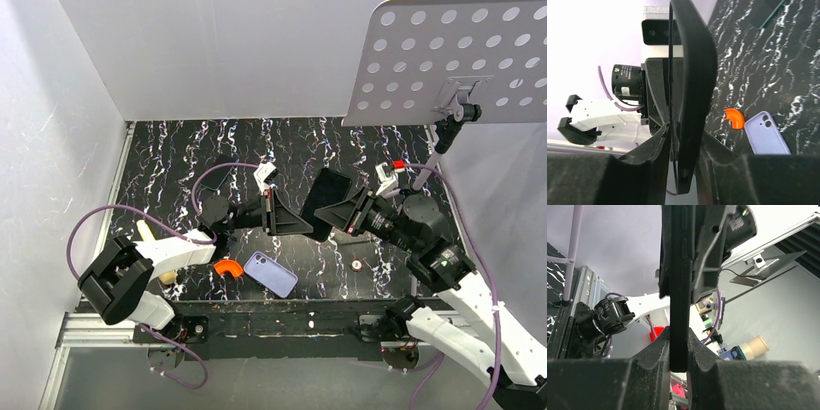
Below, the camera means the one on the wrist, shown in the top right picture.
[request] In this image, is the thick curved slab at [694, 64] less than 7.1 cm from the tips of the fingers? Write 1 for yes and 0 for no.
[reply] 0
